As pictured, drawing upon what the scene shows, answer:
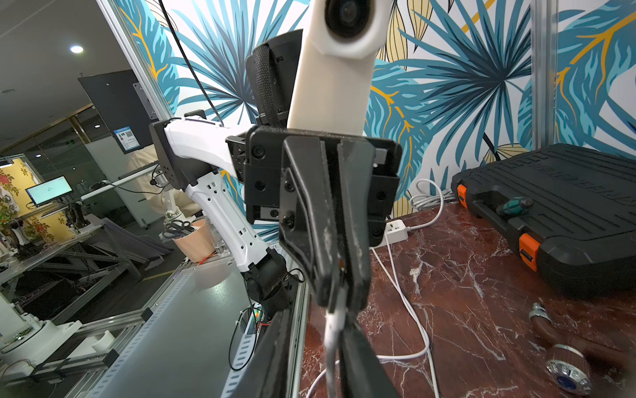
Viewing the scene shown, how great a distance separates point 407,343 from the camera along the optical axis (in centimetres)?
37.4

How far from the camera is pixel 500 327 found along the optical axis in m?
0.345

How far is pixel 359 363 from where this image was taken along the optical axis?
67mm

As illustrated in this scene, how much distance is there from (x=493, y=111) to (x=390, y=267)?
0.505m

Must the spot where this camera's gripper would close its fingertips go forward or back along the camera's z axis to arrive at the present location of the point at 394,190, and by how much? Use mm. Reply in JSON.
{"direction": "forward", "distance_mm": 54}

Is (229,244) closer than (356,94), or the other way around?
(356,94)

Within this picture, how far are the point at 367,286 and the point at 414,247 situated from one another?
0.550 meters

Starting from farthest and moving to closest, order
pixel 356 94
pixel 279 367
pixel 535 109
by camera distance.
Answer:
pixel 535 109
pixel 356 94
pixel 279 367

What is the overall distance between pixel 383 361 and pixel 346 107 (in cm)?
39.1

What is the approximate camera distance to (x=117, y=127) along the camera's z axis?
763mm

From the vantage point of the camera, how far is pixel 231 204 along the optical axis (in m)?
0.461

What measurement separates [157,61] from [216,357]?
74.5 cm

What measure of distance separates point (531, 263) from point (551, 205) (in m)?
0.114

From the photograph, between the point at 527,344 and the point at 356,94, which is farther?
the point at 527,344

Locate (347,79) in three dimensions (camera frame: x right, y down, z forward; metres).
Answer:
(0.020, -0.061, 0.124)

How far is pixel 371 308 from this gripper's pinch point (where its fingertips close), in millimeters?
413

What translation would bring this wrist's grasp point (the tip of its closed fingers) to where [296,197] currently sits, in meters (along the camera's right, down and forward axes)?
(-0.010, -0.050, 0.029)

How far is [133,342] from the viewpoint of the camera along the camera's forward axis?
2.050 ft

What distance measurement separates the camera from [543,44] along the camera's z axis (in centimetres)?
54.2

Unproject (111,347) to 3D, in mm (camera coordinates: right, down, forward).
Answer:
(-576, 404, 639)

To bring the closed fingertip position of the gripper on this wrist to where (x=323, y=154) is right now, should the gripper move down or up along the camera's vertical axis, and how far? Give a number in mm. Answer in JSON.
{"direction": "up", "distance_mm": 70}

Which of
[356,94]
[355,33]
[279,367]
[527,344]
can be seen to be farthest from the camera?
[527,344]

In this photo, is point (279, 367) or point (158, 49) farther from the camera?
point (158, 49)

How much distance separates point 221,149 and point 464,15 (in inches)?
25.87

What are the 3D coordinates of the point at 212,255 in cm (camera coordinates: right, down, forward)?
(-40.8, 22.8, 91.5)

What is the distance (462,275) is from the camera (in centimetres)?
44.3

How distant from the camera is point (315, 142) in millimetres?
118
